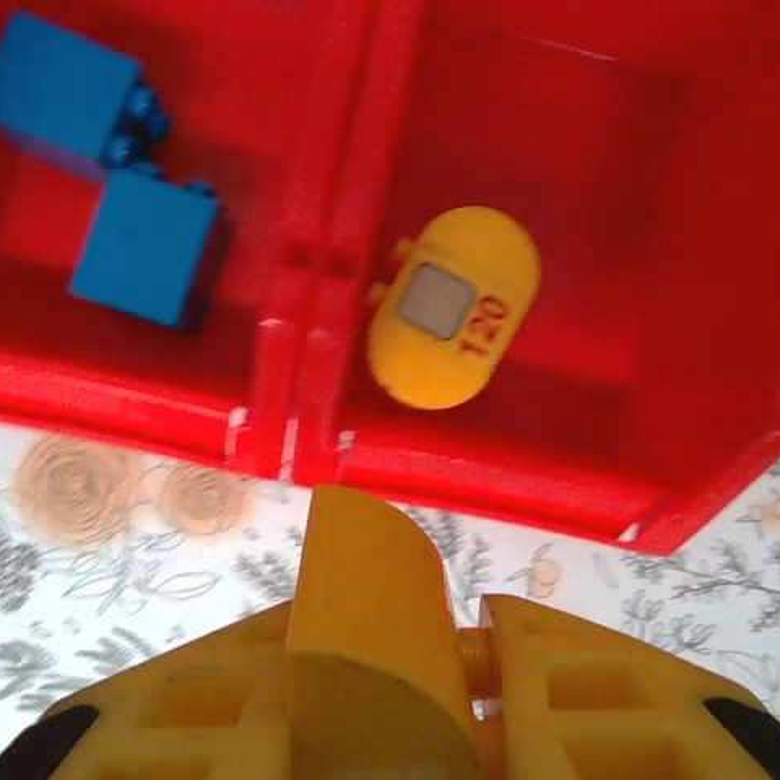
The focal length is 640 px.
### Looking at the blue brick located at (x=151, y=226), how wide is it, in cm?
Best guess: 3.2 centimeters.

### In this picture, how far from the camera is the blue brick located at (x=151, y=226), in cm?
Somewhere near 18.2 centimeters.

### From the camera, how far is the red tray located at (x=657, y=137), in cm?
Maybe 22.9 centimeters.

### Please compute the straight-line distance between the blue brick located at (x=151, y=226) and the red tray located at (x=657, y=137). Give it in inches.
~7.0 inches

